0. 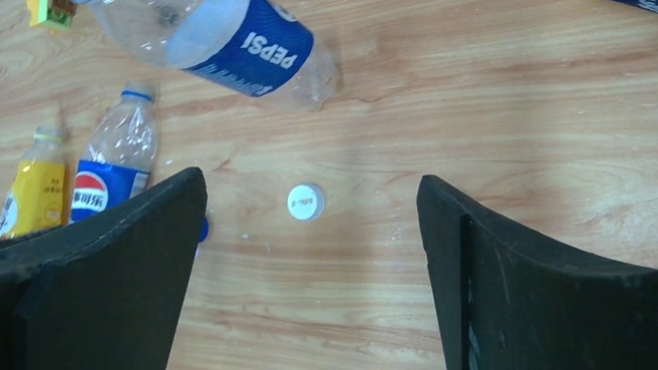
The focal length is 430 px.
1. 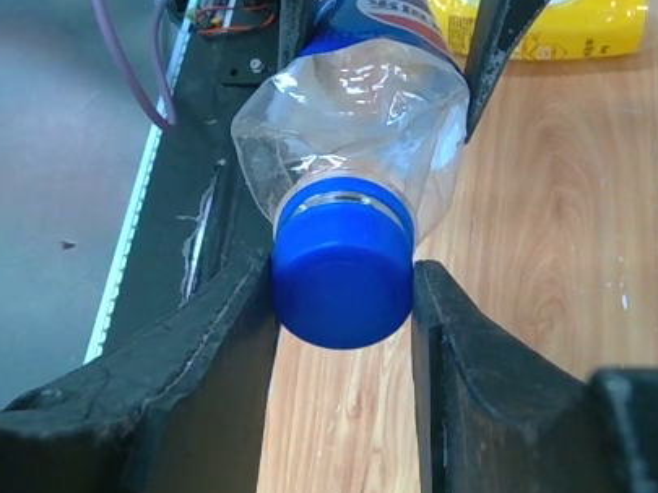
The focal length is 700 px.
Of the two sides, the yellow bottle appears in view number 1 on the right.
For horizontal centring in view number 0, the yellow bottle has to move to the right.
